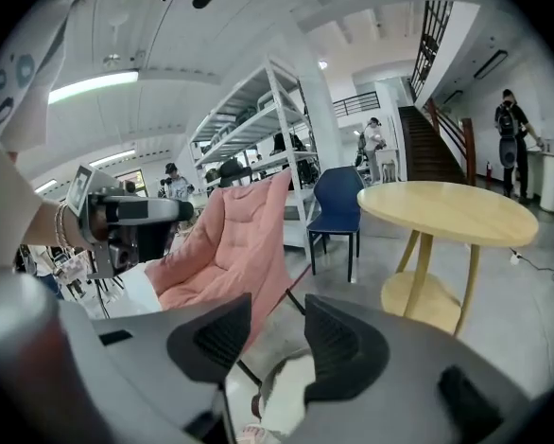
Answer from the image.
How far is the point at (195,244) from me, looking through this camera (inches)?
The camera is 30.8 inches from the point at (195,244).
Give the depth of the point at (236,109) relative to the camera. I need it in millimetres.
Close to 1573 millimetres.
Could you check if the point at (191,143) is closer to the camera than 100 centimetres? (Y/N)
N
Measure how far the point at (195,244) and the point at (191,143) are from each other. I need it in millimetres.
Around 2293 millimetres.
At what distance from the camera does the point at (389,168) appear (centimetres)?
Its depth is about 275.4 centimetres.
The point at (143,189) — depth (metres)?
About 3.974 metres from the camera.
